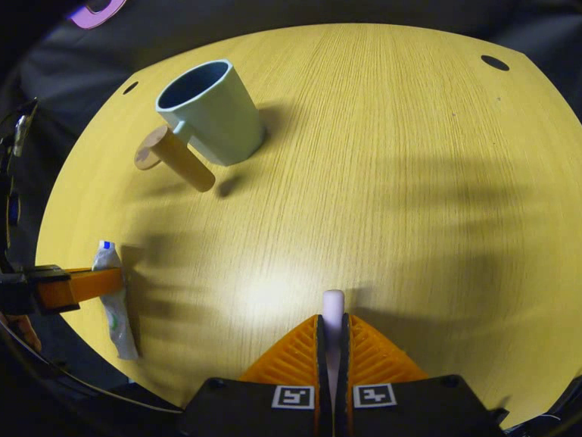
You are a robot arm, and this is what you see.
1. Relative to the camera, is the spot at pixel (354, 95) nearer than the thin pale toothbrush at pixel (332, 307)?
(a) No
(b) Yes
a
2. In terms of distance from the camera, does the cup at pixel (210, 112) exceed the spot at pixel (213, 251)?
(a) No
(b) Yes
a
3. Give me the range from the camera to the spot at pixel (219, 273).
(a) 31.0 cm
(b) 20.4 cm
b
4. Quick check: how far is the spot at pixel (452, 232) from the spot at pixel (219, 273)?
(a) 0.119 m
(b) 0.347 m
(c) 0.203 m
c
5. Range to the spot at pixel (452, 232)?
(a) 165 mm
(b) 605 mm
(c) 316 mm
a
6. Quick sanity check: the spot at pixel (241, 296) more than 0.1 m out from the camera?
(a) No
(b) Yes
b
